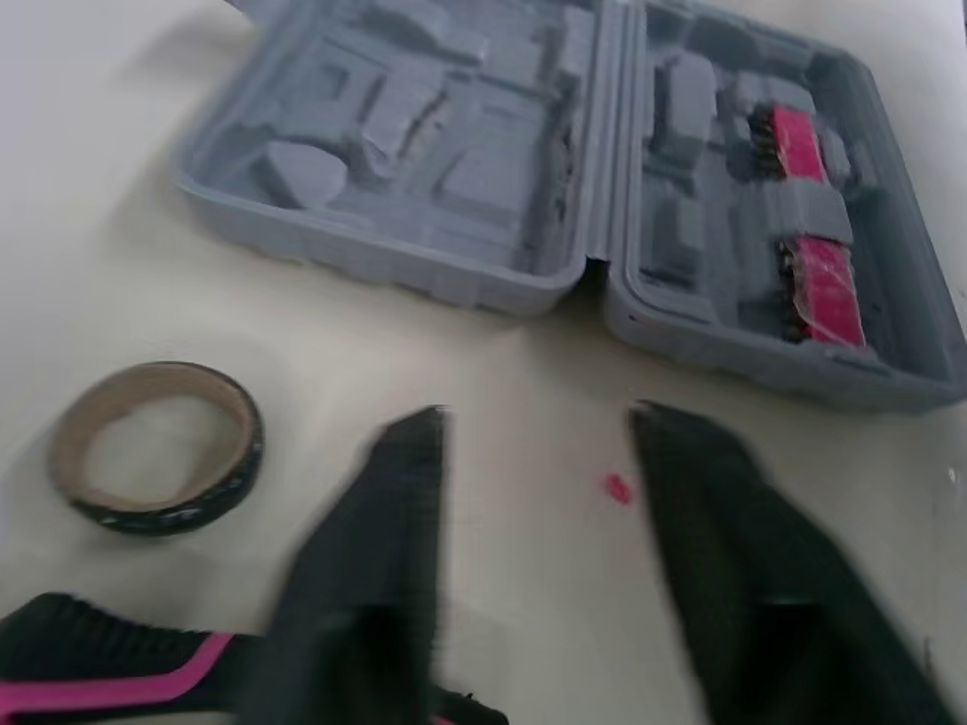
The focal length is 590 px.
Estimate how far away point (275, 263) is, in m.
0.173
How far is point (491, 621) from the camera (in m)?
0.129
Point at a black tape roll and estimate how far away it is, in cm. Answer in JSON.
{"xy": [129, 388], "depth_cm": 14.1}
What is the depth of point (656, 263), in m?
0.187
